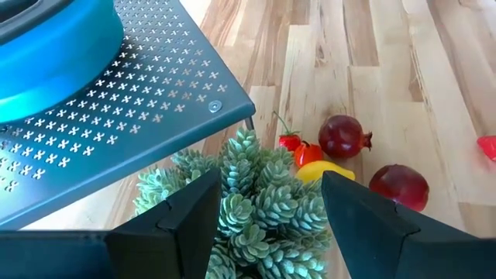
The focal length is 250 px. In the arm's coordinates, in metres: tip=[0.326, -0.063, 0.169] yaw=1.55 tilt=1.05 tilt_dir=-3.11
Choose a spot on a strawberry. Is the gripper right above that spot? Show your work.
Strawberry: at (483, 142)
Spot straight below the gripper: (273, 214)
Gap right in the picture ~ 0.232 m
Gap up in the picture ~ 0.116 m
Picture right, in the arm's axes = (cos(yaw), sin(yaw)) = (cos(1.55), sin(1.55)) = (0.021, 1.000)
Picture up, in the arm's axes = (-sin(yaw), cos(yaw)) = (-1.000, 0.021)
Move = gap right * picture right + gap up * picture up = 0.232 * (0.021, 1.000) + 0.116 * (-1.000, 0.021) = (-0.111, 0.234) m
Goal = tip + move = (0.326, -0.063) + (-0.111, 0.234) = (0.215, 0.171) m
Length of the move = sqrt((-0.111)**2 + 0.234**2) = 0.259 m
Lined up (within 0.02 m)? 0.259 >= 0.02, so no
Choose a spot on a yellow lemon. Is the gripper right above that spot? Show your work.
Yellow lemon: at (311, 173)
Spot straight below the gripper: (273, 214)
Gap right in the picture ~ 0.041 m
Gap up in the picture ~ 0.082 m
Picture right, in the arm's axes = (cos(yaw), sin(yaw)) = (cos(1.55), sin(1.55)) = (0.021, 1.000)
Picture up, in the arm's axes = (-sin(yaw), cos(yaw)) = (-1.000, 0.021)
Move = gap right * picture right + gap up * picture up = 0.041 * (0.021, 1.000) + 0.082 * (-1.000, 0.021) = (-0.081, 0.043) m
Goal = tip + move = (0.326, -0.063) + (-0.081, 0.043) = (0.245, -0.020) m
Length of the move = sqrt((-0.081)**2 + 0.043**2) = 0.092 m
Lined up (within 0.02 m)? 0.092 >= 0.02, so no
